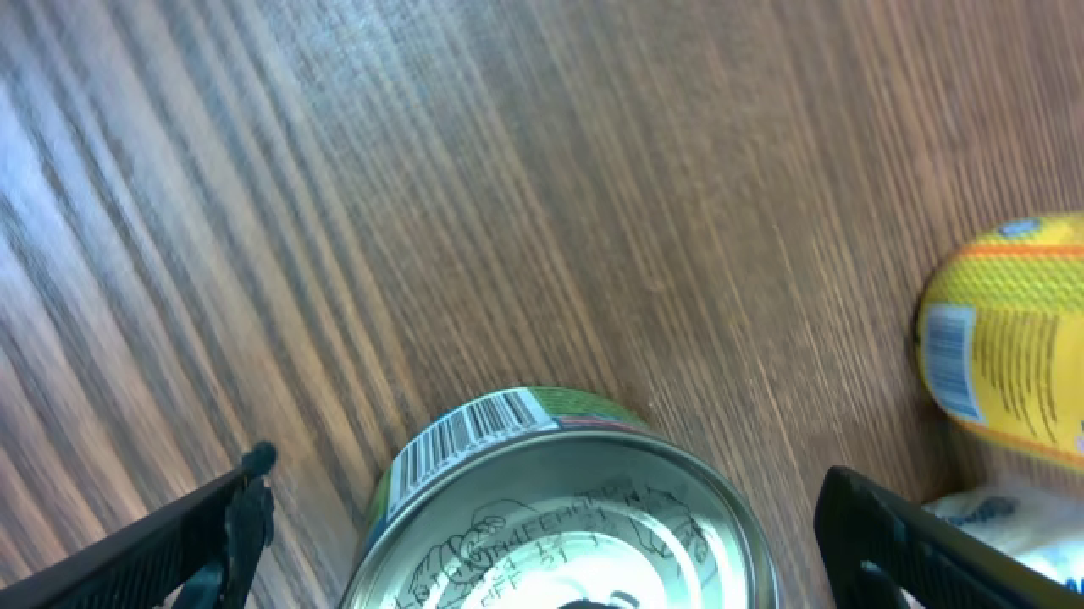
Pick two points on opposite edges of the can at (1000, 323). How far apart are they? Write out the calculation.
Actual span: about 5.1 cm
Opposite edges: (1000, 227), (1000, 442)
Apparent span = 442 - 227 = 215 px
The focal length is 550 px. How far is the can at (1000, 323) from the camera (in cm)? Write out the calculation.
Depth = focal length * actual span / apparent span = 550 * 5.1 / 215 = 13.0 cm
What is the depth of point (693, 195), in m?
0.123
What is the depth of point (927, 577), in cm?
6.8
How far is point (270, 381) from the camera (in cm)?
10.7
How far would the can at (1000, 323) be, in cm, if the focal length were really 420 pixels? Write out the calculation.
Depth = focal length * actual span / apparent span = 420 * 5.1 / 215 = 10.0 cm
